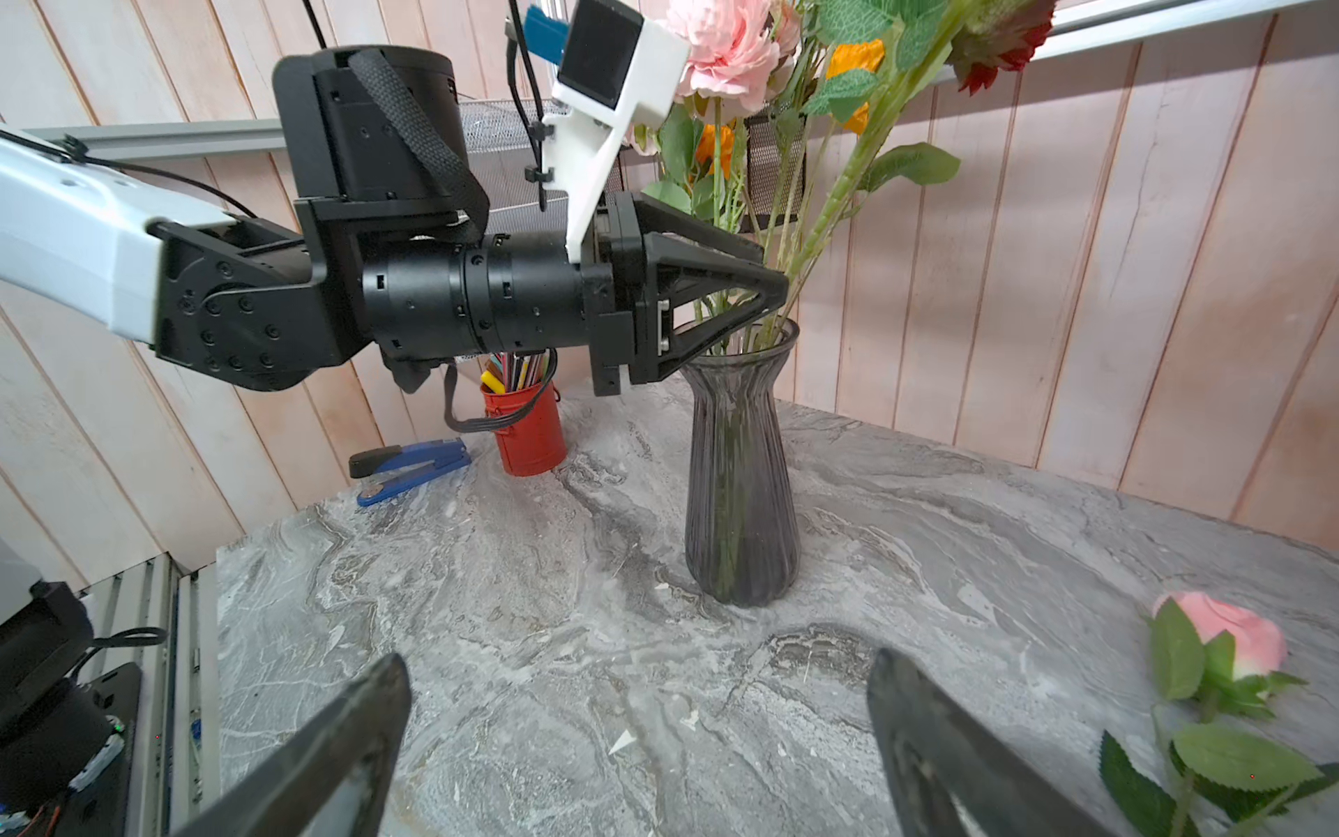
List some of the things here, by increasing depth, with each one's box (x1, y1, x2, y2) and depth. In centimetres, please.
1. gray glass vase: [682, 320, 799, 605], 38.2 cm
2. red pencil bucket: [481, 384, 567, 477], 63.2 cm
3. blue stapler: [349, 439, 471, 507], 67.4 cm

